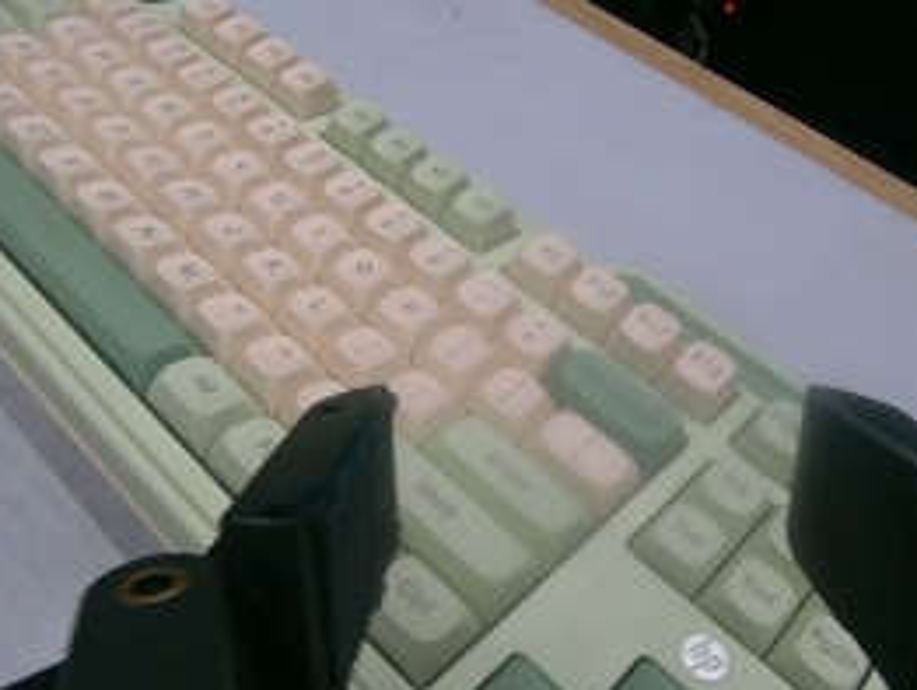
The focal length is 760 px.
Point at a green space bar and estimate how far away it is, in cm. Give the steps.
Position in the image: (57, 253)
Edge pixels: (23, 268), (72, 222)
Size in pixels = √((72 - 23)² + (268 - 222)²) = 67 px
Physical size ≈ 1.6 cm
Depth = focal length · physical size / size in pixels = 760 · 1.6 / 67 = 18.1 cm
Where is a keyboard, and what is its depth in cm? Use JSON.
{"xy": [211, 246], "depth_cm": 20.5}
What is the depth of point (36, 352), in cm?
17.8
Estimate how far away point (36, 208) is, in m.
0.197
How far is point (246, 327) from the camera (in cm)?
18.5
